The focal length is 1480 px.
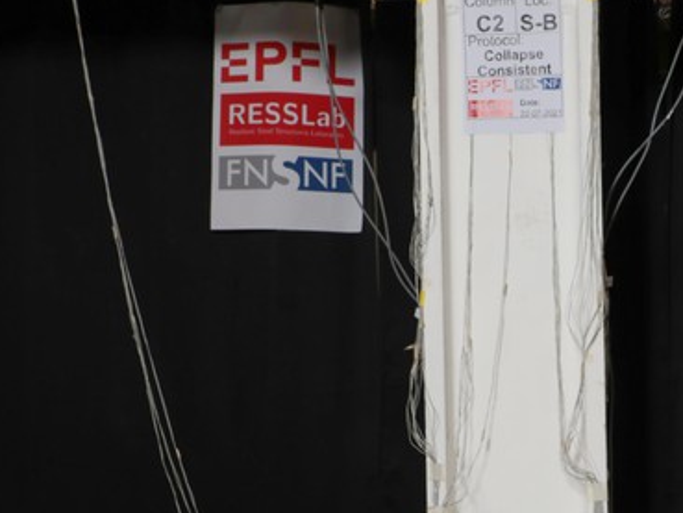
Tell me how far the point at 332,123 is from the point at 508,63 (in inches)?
24.2

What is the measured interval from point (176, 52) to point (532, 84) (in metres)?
0.95

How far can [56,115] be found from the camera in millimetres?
3423

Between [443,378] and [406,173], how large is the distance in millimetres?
632

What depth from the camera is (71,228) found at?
3.41m

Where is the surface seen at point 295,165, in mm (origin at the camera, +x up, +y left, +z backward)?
(197, 96, -3282)

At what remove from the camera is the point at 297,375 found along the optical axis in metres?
3.29

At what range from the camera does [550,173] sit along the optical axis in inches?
108

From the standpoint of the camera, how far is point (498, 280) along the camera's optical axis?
108 inches

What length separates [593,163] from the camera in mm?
2746

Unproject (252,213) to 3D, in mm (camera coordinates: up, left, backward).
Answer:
(92, 188, -3310)

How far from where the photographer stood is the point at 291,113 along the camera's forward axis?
3.28m

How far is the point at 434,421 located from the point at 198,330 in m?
0.78

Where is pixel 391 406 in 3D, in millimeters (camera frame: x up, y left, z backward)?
(-325, -110, -3232)

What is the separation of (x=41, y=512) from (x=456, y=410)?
110 cm

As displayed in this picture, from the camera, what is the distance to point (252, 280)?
3317 millimetres

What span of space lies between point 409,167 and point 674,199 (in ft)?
1.90

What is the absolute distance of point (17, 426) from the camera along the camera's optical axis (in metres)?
3.40
